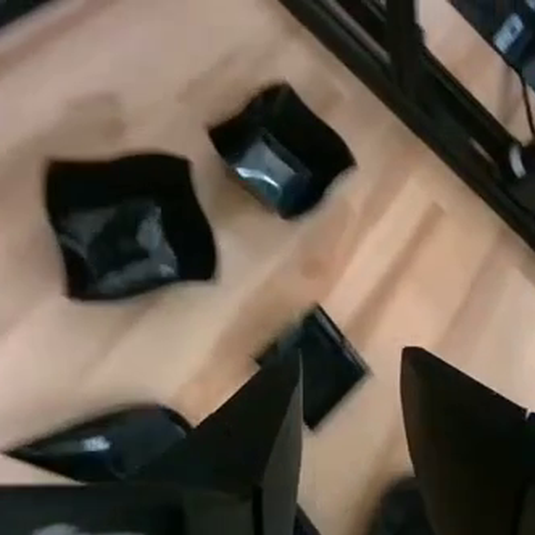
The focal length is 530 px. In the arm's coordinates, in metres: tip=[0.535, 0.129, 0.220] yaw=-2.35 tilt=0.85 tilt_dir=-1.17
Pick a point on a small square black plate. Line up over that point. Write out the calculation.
Small square black plate: pixel (335, 369)
Spot straight below the gripper: (172, 464)
Gap right in the image ≈ 0.099 m
Gap up in the image ≈ 0.064 m
Image right, in the arm's axes = (cos(yaw), sin(yaw)) = (cos(-2.35), sin(-2.35)) = (-0.703, -0.711)
Image up, in the arm's axes = (-sin(yaw), cos(yaw)) = (0.711, -0.703)
Move = gap right × image right + gap up × image up = 0.099 × (-0.703, -0.711) + 0.064 × (0.711, -0.703) = (-0.024, -0.115) m
Goal = tip + move = (0.535, 0.129) + (-0.024, -0.115) = (0.511, 0.014) m
Length of the move = √((-0.024)² + (-0.115)²) = 0.117 m
Lined up already (within 0.02 m)? 0.117 ≥ 0.02, so no
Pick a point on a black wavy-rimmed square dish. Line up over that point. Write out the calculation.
Black wavy-rimmed square dish: pixel (286, 153)
Spot straight below the gripper: (172, 464)
Gap right in the image ≈ 0.048 m
Gap up in the image ≈ 0.206 m
Image right, in the arm's axes = (cos(yaw), sin(yaw)) = (cos(-2.35), sin(-2.35)) = (-0.703, -0.711)
Image up, in the arm's axes = (-sin(yaw), cos(yaw)) = (0.711, -0.703)
Move = gap right × image right + gap up × image up = 0.048 × (-0.703, -0.711) + 0.206 × (0.711, -0.703) = (0.113, -0.179) m
Goal = tip + move = (0.535, 0.129) + (0.113, -0.179) = (0.648, -0.050) m
Length of the move = √(0.113² + (-0.179)²) = 0.212 m
Lined up already (within 0.02 m)? 0.212 ≥ 0.02, so no
